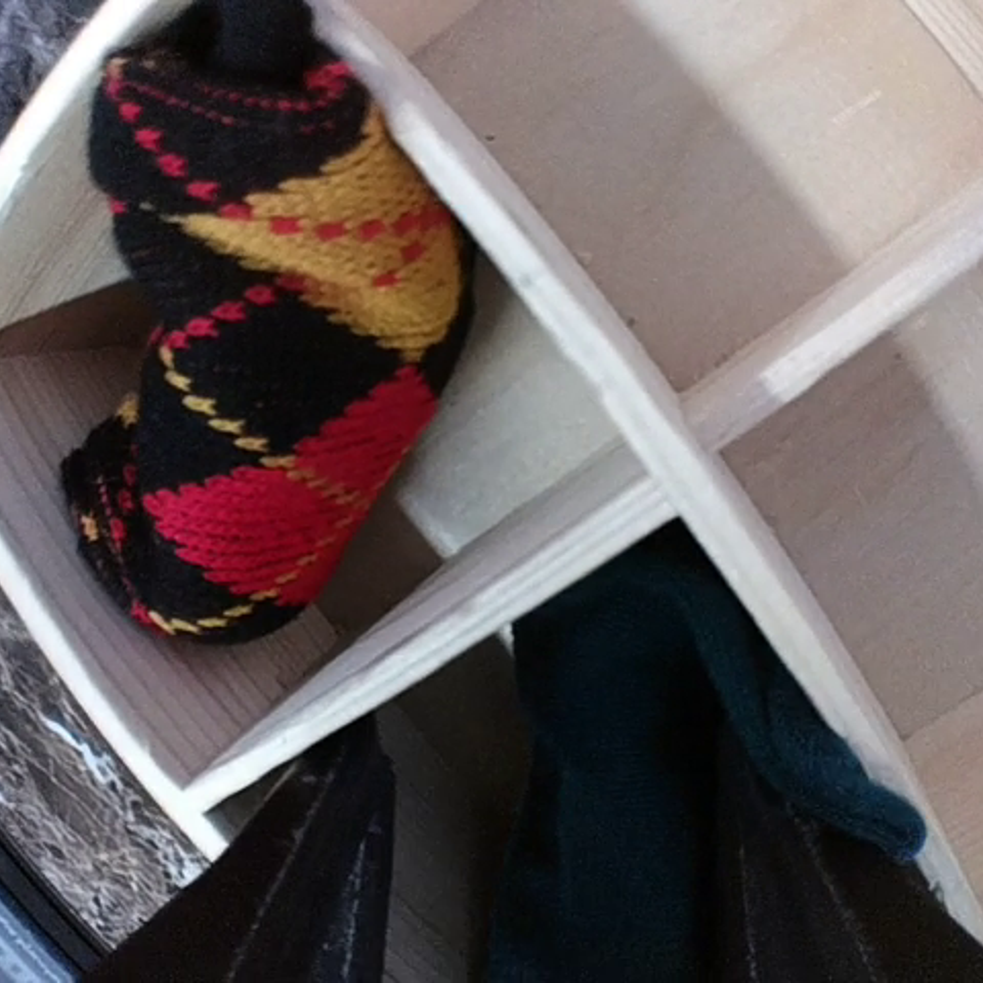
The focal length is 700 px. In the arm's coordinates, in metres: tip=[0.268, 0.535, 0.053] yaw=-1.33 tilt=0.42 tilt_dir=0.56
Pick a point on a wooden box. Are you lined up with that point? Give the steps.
Wooden box: pixel (754, 265)
Where the gripper would land: (557, 729)
Offset right in the image ≈ 0.026 m
Offset up in the image ≈ 0.060 m
Image right, in the arm's axes = (cos(yaw), sin(yaw)) = (cos(-1.33), sin(-1.33)) = (0.238, -0.971)
Image up, in the arm's axes = (-sin(yaw), cos(yaw)) = (0.971, 0.238)
Move = offset right × image right + offset up × image up = 0.026 × (0.238, -0.971) + 0.060 × (0.971, 0.238) = (0.064, -0.011) m
New position = tip + move = (0.268, 0.535) + (0.064, -0.011) = (0.332, 0.524) m
Distance to move = √(0.064² + (-0.011)²) = 0.065 m
Lined up (within 0.02 m)? 0.065 ≥ 0.02, so no
